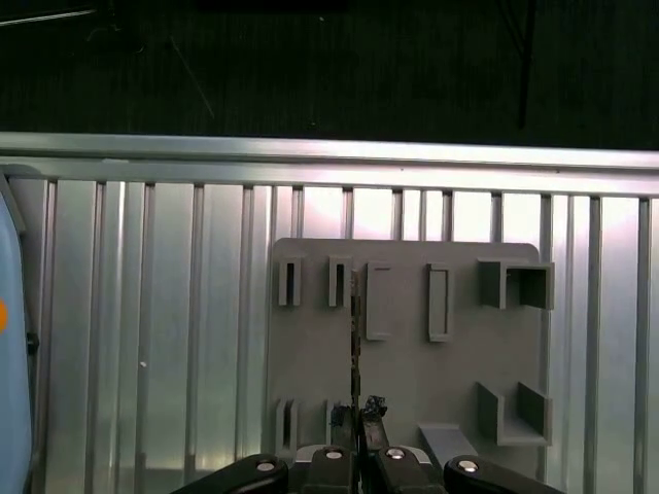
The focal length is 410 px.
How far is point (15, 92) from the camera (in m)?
1.124
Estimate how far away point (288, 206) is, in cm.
32.4
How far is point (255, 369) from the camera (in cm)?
32.1
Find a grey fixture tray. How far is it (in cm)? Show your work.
Position in the image: (451, 340)
Endpoints: (268, 351), (540, 360)
Apparent span = sqrt((540 - 268)^2 + (360 - 351)^2) = 272 px
Actual span: about 21.3 cm
Depth = focal length * actual span / apparent span = 410 * 21.3 / 272 = 32.1 cm
